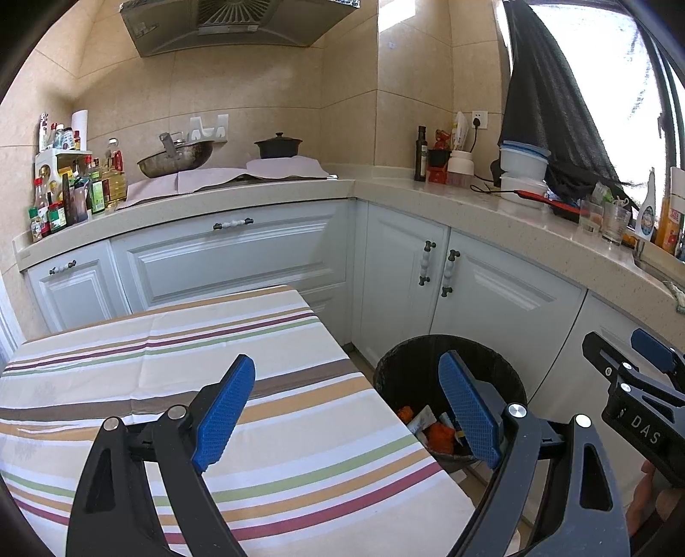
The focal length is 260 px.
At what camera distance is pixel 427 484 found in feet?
0.591

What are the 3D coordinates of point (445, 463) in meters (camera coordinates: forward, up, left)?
(0.272, -0.232, -0.130)

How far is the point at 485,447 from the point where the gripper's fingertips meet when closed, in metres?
0.082

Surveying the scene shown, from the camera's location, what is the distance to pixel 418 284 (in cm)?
69.5

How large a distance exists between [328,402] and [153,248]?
2.175ft

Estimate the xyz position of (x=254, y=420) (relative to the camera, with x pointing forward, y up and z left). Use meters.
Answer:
(0.243, -0.142, 0.098)

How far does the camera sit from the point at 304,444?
0.222 meters

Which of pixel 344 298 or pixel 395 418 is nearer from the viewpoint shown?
pixel 395 418

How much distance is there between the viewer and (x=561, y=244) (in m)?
0.313

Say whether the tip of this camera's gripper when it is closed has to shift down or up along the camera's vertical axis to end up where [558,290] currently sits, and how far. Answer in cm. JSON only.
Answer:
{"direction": "up", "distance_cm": 2.9}

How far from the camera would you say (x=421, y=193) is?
57.4cm

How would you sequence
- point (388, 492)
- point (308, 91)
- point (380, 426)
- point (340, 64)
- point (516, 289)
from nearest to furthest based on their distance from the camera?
point (388, 492) → point (380, 426) → point (516, 289) → point (340, 64) → point (308, 91)

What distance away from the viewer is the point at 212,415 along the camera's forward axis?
70 millimetres

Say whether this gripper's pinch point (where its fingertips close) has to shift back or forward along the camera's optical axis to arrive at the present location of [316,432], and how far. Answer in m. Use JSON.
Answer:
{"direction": "forward", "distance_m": 0.105}

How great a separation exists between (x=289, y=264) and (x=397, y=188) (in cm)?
42.1

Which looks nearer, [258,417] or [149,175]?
[258,417]

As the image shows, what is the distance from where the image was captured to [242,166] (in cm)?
109.7

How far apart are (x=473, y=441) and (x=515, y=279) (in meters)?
0.471

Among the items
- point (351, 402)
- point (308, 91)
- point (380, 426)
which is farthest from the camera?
point (308, 91)

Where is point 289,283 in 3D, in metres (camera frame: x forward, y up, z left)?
(0.880, 0.013, 0.192)

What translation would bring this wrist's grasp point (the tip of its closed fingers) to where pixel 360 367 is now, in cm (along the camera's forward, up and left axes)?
(96.7, -30.9, -6.3)

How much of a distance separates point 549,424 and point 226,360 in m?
0.356

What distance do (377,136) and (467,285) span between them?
0.655 metres

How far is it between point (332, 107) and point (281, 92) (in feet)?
0.912

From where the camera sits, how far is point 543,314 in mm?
392

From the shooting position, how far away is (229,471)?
7.21 inches

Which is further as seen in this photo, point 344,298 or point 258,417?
point 344,298
